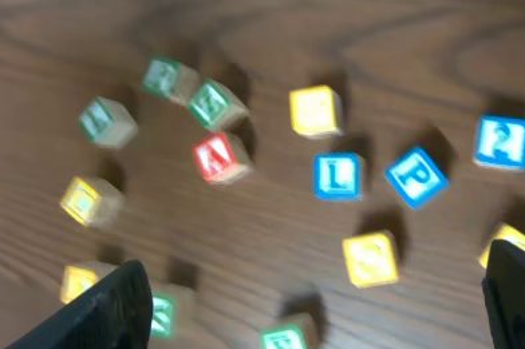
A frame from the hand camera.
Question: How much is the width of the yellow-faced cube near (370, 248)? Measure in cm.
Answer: 3.4 cm

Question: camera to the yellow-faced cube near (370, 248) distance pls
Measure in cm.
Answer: 28.7 cm

